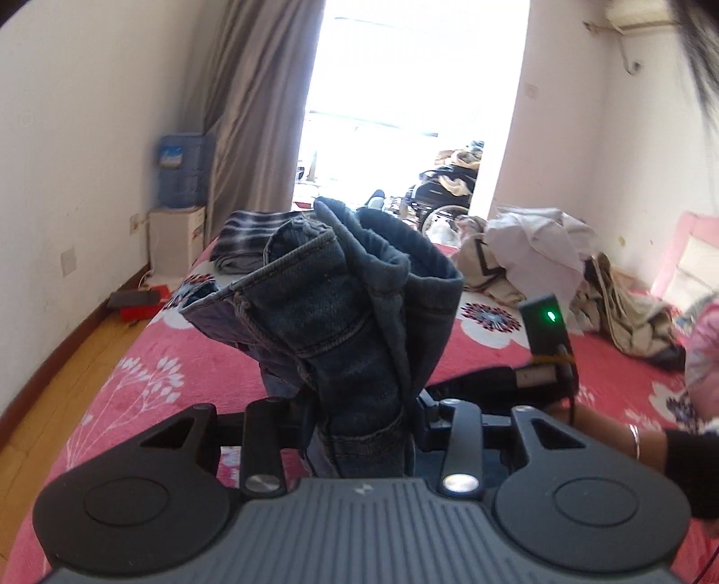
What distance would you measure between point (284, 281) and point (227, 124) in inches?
71.77

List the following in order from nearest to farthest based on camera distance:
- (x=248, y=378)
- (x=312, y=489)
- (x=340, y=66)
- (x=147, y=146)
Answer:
(x=312, y=489)
(x=248, y=378)
(x=147, y=146)
(x=340, y=66)

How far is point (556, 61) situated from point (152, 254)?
273.2 centimetres

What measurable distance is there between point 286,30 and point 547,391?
6.445ft

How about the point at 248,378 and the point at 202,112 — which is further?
the point at 202,112

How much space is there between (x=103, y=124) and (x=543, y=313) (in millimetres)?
1481

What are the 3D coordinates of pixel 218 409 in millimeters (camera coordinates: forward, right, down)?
(305, -145, 103)

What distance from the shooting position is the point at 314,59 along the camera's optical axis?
1.420 meters

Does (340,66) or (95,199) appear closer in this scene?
(95,199)

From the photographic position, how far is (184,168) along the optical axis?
1419 millimetres

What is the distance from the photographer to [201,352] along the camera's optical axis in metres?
0.383

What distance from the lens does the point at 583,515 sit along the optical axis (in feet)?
0.144

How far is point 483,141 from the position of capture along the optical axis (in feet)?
6.852

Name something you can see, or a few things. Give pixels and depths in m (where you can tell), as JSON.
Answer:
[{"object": "green light", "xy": [552, 316], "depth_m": 0.221}, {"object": "pink headboard", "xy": [692, 256]}, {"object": "red blanket", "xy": [135, 381], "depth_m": 0.315}, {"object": "folded plaid garment", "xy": [248, 242], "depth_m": 0.592}, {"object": "water dispenser", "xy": [179, 179]}]

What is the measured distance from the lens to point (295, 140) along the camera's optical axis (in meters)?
1.653

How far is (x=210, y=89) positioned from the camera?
1.409m

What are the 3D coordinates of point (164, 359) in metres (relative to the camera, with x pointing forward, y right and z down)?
(0.360, -0.244, 0.064)

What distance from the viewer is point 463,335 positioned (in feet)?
1.792
